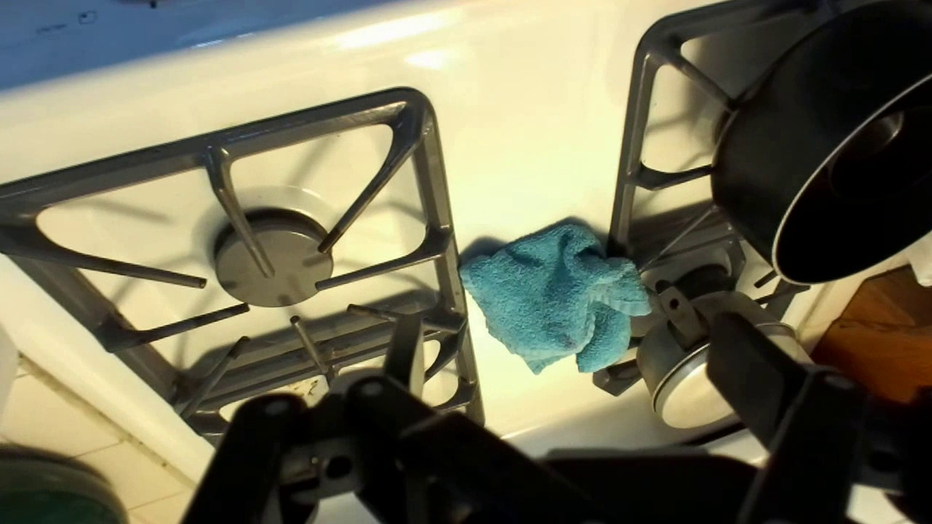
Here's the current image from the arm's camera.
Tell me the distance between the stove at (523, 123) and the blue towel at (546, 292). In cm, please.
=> Around 16.1 centimetres, point to point.
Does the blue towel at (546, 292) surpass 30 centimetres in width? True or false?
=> false
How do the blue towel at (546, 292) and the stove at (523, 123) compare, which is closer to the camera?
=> Should be the stove.
